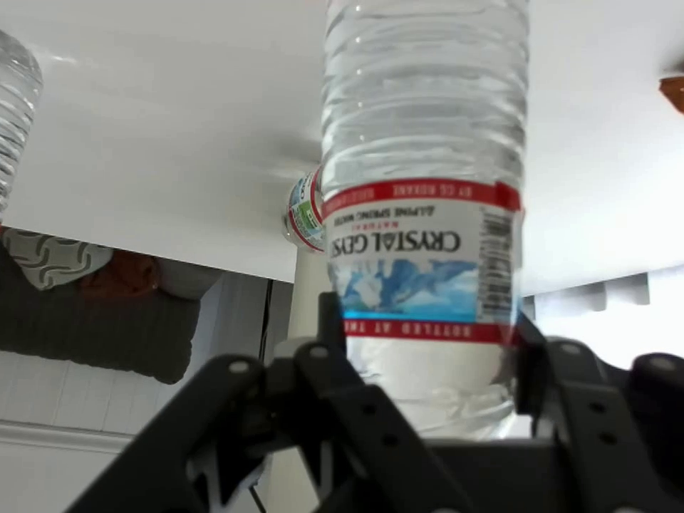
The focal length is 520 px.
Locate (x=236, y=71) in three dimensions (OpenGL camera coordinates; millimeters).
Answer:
(-59, 103, -291)

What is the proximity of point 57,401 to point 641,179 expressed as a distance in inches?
77.72

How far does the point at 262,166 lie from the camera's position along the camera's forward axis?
1.347 feet

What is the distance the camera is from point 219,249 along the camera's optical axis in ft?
2.184

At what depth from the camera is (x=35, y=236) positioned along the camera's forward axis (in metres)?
1.452

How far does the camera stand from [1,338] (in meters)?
1.553

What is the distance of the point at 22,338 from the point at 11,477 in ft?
1.710

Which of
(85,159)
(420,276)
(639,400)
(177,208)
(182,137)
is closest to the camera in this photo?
(639,400)

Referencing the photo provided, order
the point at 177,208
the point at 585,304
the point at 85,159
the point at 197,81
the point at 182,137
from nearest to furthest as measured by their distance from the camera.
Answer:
1. the point at 197,81
2. the point at 182,137
3. the point at 85,159
4. the point at 177,208
5. the point at 585,304

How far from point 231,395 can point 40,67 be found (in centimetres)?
28.9

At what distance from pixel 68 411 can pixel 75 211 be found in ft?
5.030

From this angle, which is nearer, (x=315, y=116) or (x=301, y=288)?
(x=315, y=116)

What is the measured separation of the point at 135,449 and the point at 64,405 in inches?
80.12

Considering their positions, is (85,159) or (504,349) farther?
(85,159)

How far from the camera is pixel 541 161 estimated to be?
0.358 metres

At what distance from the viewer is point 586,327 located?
595mm

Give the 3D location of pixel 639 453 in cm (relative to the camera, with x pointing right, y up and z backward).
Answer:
(4.7, -3.1, -8.4)

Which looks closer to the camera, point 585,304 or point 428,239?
point 428,239

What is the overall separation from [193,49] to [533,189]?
261mm

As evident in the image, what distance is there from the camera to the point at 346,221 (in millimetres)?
151

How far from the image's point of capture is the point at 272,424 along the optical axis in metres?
0.116

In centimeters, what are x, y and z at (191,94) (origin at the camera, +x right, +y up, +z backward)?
(-9.3, 9.9, -31.7)

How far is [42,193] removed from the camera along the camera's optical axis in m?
0.534
